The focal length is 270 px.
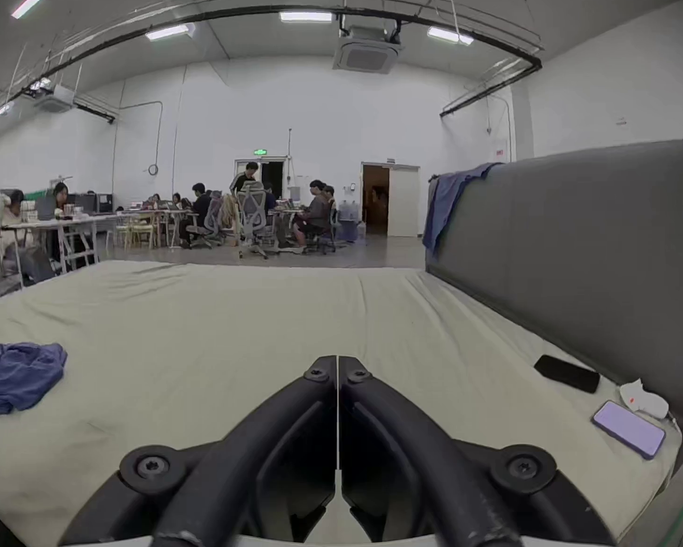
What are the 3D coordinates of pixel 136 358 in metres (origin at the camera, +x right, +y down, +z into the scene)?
(-0.458, 0.207, 0.470)

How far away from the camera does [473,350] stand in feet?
1.948

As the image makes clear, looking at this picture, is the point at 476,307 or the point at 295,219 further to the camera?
the point at 295,219

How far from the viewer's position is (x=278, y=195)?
682.7 centimetres

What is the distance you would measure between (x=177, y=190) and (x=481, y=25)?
866.0cm

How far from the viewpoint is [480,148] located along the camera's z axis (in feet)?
22.714

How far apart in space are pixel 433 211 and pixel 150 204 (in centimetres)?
617.1

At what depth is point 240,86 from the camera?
5848 mm

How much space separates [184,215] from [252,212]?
189.8 cm

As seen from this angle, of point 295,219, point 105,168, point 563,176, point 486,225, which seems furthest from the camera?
point 105,168

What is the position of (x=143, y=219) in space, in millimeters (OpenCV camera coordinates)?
(-4175, -1019, 4535)

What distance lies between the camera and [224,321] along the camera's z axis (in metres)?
0.726

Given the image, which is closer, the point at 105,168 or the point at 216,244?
the point at 216,244

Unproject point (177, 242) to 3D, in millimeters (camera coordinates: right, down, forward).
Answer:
(-3263, -531, 4642)

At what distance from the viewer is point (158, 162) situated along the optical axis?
612.5 cm

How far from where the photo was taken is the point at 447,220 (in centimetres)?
112.9

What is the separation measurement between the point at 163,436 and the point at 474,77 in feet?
31.441

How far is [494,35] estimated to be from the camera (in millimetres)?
3426

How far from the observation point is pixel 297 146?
21.359 ft

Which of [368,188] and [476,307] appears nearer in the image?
[476,307]

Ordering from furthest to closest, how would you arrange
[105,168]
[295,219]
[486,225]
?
[105,168]
[295,219]
[486,225]

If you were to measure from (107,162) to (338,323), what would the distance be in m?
9.687

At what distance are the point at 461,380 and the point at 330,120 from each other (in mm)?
7351
